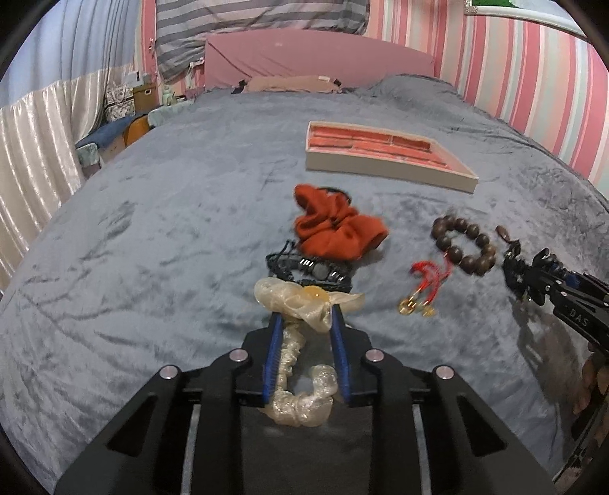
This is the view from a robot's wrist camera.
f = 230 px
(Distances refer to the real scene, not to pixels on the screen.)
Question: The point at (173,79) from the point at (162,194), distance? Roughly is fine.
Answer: 2.03 metres

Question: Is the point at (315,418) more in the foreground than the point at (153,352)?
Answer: Yes

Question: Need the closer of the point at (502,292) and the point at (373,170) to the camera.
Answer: The point at (502,292)

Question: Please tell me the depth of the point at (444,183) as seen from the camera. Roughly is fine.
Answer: 0.36 metres

